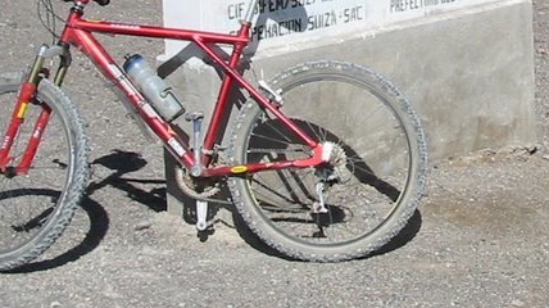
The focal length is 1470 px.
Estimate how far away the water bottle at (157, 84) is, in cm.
523.4
